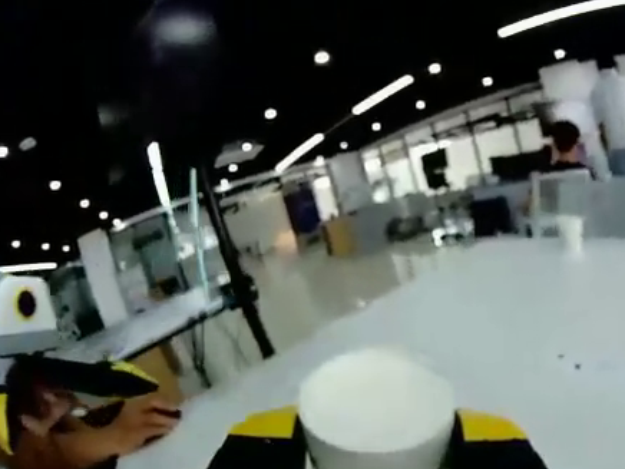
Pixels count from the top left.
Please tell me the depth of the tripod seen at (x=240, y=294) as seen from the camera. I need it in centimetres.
Around 70.3cm
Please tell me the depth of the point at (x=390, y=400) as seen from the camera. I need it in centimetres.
Around 8.6cm
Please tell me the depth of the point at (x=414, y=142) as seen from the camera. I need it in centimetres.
Around 541.4cm
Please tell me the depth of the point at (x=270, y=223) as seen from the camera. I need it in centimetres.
Around 603.2cm
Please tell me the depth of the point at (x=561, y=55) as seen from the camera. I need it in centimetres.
Around 274.5cm
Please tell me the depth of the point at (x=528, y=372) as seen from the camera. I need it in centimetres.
Around 26.9cm
